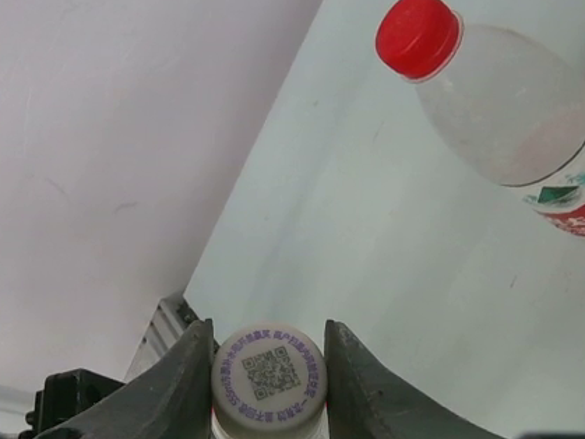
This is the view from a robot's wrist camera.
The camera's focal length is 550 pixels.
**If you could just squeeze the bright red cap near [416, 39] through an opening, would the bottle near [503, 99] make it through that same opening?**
no

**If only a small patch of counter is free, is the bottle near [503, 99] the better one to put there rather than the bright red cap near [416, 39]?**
no

